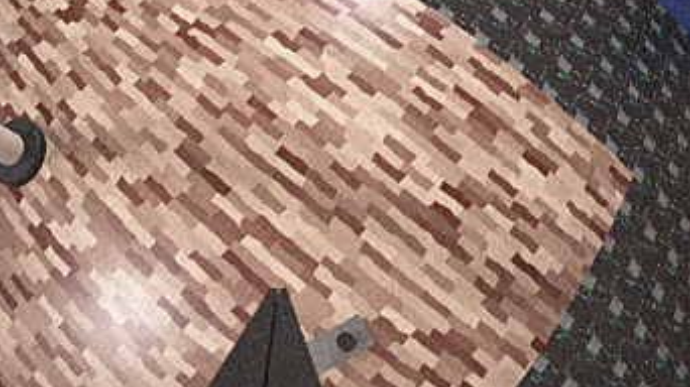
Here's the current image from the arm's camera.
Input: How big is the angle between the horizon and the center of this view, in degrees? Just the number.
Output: 76
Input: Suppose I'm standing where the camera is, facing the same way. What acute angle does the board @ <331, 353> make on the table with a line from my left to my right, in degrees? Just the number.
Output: 30
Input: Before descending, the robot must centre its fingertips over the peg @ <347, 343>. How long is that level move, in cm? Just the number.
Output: 7
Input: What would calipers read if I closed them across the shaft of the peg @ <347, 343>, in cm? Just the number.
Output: 2
